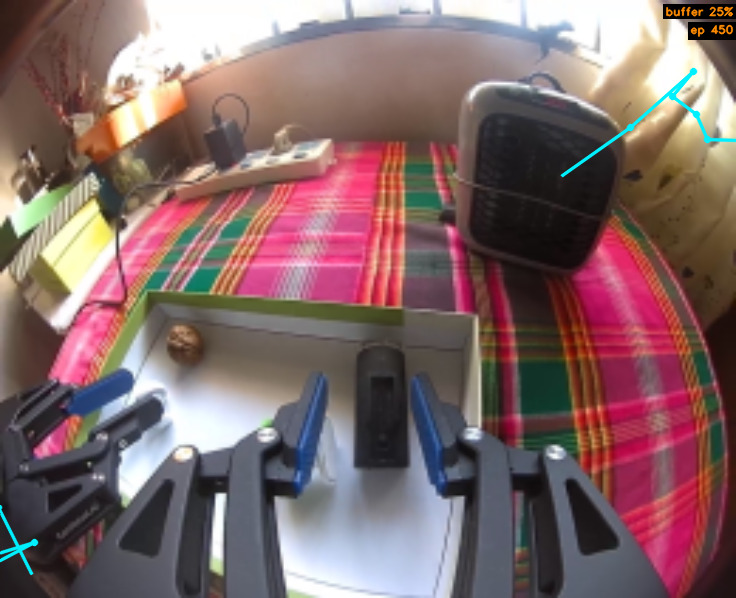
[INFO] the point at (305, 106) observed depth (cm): 40.2
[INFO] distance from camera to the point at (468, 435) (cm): 7.6
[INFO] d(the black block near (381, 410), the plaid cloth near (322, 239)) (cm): 16.0
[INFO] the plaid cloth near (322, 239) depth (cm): 23.6
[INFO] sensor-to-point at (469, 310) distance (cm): 17.8
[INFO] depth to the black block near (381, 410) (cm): 12.3
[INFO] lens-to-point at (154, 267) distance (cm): 25.4
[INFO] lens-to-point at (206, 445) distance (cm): 13.6
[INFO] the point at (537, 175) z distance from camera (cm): 13.5
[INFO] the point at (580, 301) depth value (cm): 17.0
